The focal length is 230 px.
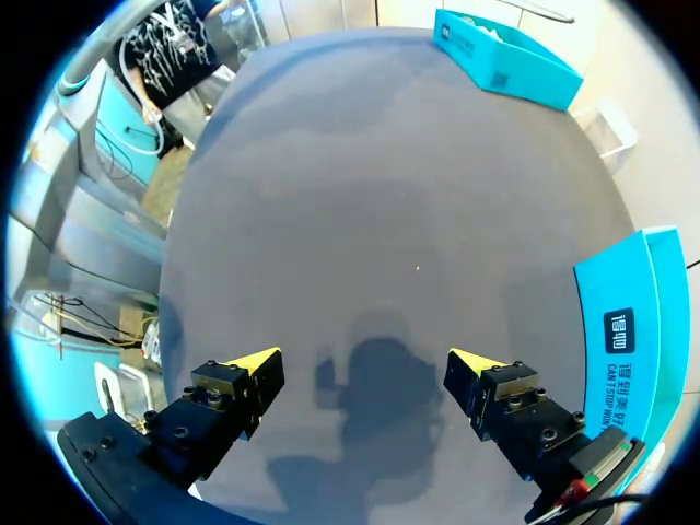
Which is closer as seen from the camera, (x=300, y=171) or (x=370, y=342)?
(x=370, y=342)

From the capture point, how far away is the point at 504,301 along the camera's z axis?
0.23m

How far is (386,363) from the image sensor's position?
0.744 feet

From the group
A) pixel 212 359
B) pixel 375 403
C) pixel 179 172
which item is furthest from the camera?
pixel 179 172

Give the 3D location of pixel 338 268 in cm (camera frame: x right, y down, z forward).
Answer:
(-3.0, -0.1, 25.7)

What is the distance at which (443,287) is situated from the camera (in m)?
0.24

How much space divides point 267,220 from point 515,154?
1.315ft

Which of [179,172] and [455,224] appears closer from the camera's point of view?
[455,224]

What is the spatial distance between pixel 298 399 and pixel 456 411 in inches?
6.98

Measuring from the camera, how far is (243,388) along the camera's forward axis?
0.07m

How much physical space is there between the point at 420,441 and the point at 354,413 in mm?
82

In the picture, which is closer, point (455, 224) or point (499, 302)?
point (499, 302)

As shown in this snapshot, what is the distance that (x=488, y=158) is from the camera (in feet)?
0.95

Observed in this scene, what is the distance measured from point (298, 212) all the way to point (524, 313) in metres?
0.31

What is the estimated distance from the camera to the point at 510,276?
0.789 feet

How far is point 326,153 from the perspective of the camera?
0.30m

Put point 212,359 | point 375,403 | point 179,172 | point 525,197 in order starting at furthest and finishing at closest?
point 179,172 → point 525,197 → point 212,359 → point 375,403

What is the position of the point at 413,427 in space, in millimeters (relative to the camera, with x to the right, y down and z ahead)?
(53, 172, 204)

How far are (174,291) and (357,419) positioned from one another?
1.047 ft

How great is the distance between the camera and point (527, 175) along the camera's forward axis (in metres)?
0.28

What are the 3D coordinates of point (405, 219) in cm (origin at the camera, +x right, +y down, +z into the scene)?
(4.7, -5.9, 26.8)

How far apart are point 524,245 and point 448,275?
0.396ft

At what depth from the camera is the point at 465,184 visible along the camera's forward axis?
27.7 cm
